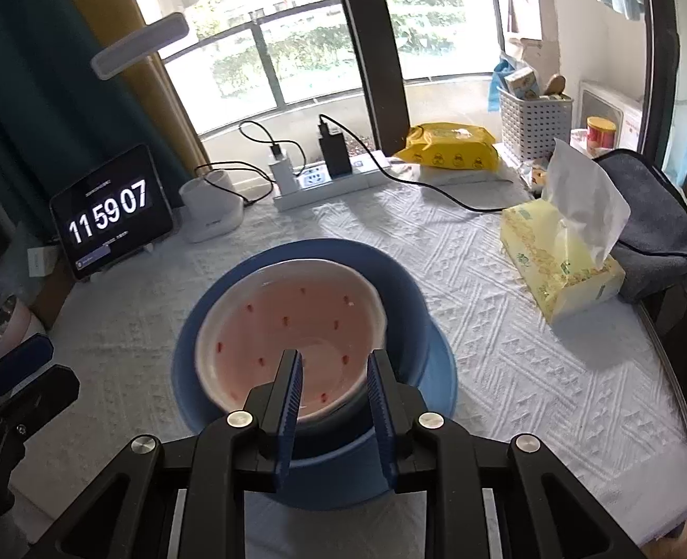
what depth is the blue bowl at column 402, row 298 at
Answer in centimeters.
About 19 centimeters.
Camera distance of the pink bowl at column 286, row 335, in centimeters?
About 24 centimeters.
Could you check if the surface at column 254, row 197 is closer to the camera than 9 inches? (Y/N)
N.
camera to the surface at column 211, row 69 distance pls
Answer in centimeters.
About 155 centimeters.
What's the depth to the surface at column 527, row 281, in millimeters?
About 278 millimeters.
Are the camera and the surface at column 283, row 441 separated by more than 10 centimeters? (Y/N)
N.
